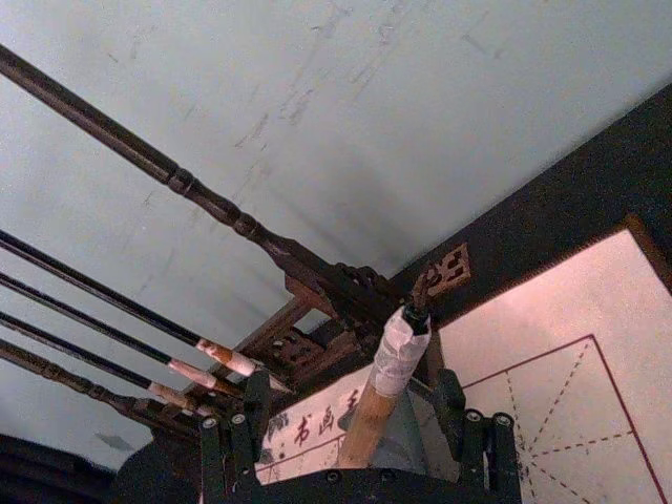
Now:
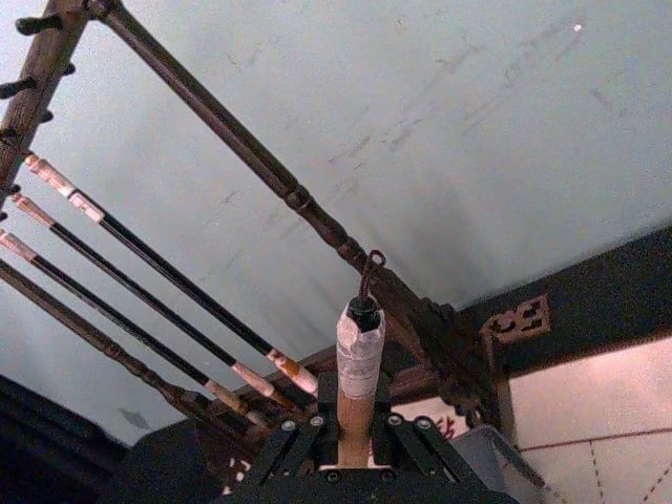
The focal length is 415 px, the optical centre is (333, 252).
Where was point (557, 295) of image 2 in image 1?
[474, 241]
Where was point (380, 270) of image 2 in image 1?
[280, 241]
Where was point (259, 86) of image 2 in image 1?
[147, 80]
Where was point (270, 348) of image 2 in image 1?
[198, 338]
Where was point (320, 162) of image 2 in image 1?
[227, 148]
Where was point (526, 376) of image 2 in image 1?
[452, 323]
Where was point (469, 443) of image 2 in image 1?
hidden
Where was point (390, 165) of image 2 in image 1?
[294, 140]
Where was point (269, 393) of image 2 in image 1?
[212, 384]
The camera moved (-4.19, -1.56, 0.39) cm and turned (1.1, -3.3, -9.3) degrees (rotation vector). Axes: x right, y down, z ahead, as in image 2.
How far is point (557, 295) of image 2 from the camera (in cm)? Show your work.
In image 1: (474, 241)
Lens distortion: small
Corrected for the turn = (474, 241) rotated by (-1.1, 3.3, 9.3) degrees = (500, 274)
Shift in x = 500 − 557 = -57 px
Pixels from centre = 500 − 333 = 167 px
Depth = (focal length × move right − pixels from centre × move ahead) / shift = (415 × (-4.19) − 167 × 0.39) / (-57) = (-1738.85 − 65.13) / (-57) = -1803.98 / (-57) = 31.6 cm
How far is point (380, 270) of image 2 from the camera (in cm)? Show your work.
In image 1: (280, 241)
Lens distortion: small
Corrected for the turn = (280, 241) rotated by (-1.1, 3.3, 9.3) degrees = (306, 243)
Shift in x = 306 − 380 = -74 px
Pixels from centre = 306 − 333 = -27 px
Depth = (focal length × move right − pixels from centre × move ahead) / shift = (415 × (-4.19) − (-27) × 0.39) / (-74) = (-1738.85 − (-10.53)) / (-74) = -1728.32 / (-74) = 23.4 cm
